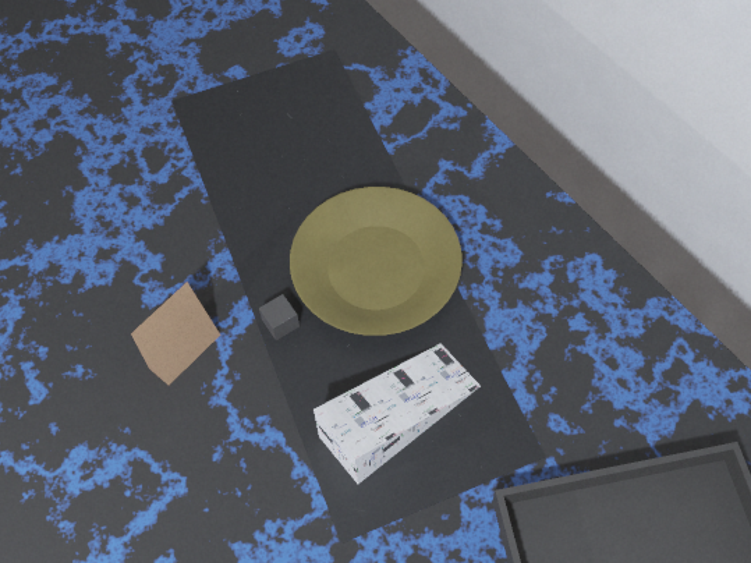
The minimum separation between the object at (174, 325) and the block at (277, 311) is 0.048 metres.
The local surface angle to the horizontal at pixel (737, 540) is 0 deg.
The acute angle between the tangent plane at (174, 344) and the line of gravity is 19 deg.
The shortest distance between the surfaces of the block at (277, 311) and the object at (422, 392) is 0.116 metres.
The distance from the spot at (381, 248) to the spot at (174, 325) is 0.254 metres.
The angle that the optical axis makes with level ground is 61 deg.
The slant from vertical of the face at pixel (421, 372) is 66 deg.
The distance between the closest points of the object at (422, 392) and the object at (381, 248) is 0.029 metres.
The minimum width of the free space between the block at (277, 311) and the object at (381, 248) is 0.014 metres.
